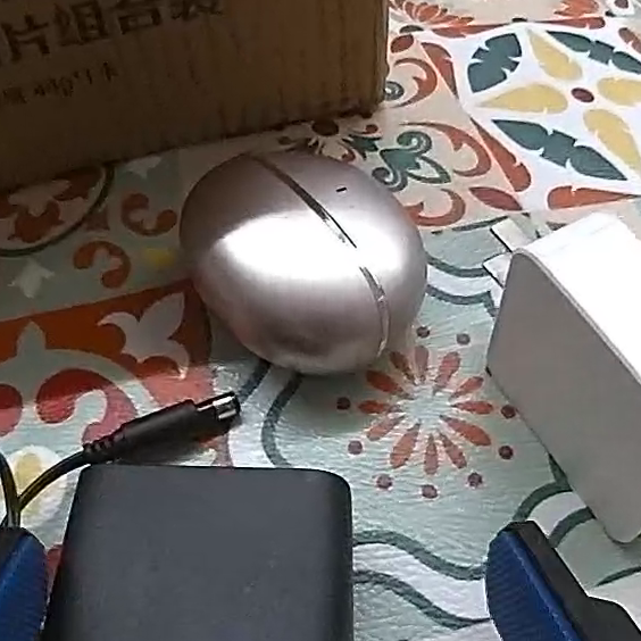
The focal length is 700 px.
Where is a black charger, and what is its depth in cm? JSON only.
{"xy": [206, 589], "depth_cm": 10.7}
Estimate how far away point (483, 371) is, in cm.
15.5
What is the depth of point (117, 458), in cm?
14.9
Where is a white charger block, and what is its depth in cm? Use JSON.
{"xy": [604, 352], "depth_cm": 10.9}
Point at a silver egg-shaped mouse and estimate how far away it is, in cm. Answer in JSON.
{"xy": [300, 250], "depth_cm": 14.5}
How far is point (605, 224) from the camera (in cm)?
12.0
